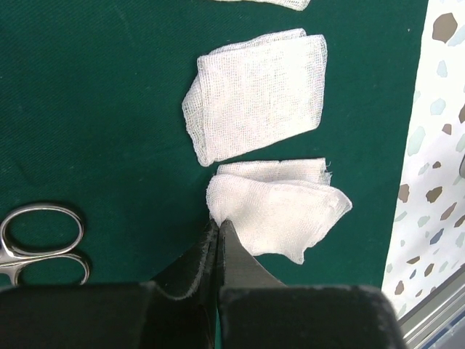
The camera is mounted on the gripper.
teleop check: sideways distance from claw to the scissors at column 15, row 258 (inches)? left by 3.3in
